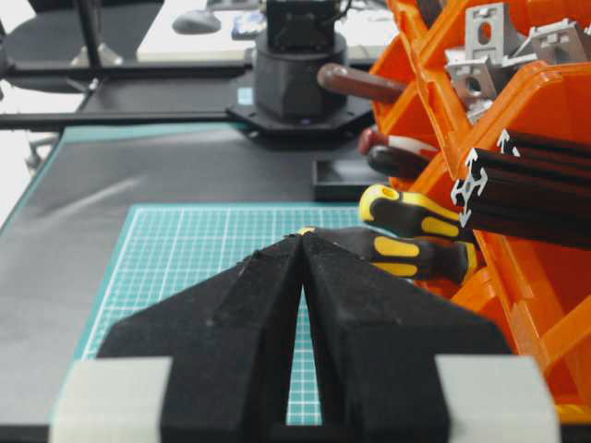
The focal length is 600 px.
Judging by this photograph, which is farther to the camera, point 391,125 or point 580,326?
point 391,125

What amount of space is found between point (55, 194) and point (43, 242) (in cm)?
8.2

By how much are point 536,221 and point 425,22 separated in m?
0.21

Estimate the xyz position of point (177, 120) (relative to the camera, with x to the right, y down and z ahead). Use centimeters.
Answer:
(-14.5, -14.0, 76.1)

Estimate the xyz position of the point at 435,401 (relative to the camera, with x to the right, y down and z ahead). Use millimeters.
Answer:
(16, 20, 69)

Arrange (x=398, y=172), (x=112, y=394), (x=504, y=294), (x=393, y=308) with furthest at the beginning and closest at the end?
(x=398, y=172) → (x=504, y=294) → (x=393, y=308) → (x=112, y=394)

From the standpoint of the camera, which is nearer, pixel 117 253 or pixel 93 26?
pixel 117 253

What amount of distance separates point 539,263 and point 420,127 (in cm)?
25.4

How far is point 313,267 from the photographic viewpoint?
0.12 metres

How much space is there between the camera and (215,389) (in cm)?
7.7

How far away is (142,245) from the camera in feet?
1.88

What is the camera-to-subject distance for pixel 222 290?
0.10 metres

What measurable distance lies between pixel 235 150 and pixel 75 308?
0.28 m

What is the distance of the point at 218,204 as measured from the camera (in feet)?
2.05

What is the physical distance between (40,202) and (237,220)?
0.21 metres

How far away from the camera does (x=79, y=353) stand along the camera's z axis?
0.47m

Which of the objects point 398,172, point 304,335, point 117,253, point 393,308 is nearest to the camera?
point 393,308

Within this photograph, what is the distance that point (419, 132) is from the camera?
0.43 metres

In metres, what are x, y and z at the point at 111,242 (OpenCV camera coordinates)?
(-0.174, 0.011, 0.579)

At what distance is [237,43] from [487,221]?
831 millimetres

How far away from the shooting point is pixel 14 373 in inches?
18.02

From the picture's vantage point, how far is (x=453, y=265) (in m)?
0.31
